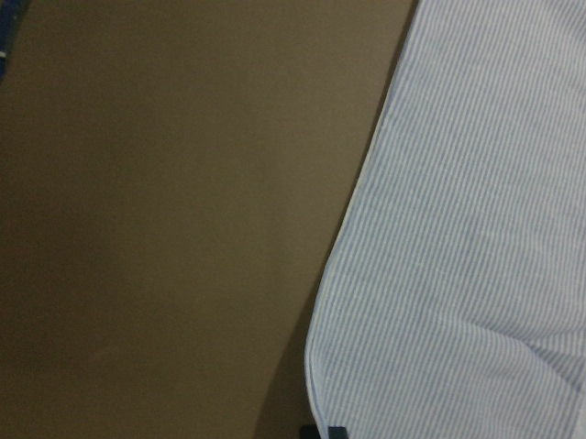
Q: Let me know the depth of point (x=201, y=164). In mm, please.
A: 163 mm
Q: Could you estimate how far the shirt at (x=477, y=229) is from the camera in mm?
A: 190 mm
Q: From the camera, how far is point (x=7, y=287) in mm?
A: 142 mm
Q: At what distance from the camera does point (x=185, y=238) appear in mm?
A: 159 mm
